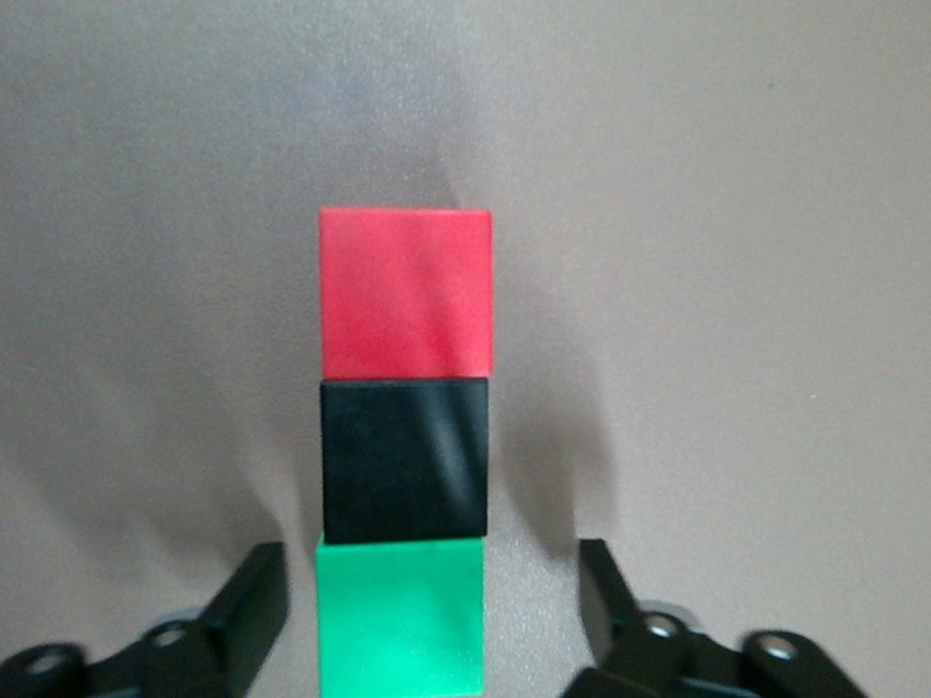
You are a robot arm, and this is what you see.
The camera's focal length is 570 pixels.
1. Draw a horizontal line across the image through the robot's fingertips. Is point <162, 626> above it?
no
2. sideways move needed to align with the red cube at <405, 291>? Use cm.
left by 0.2
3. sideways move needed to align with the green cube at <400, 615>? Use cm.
left by 0.3
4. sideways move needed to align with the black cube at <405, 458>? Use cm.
left by 0.2
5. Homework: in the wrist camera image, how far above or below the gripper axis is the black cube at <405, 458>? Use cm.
up by 4.5
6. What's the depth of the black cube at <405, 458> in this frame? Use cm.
11.1
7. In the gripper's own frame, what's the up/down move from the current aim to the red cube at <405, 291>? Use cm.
up by 7.7
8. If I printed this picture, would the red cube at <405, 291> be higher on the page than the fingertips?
yes
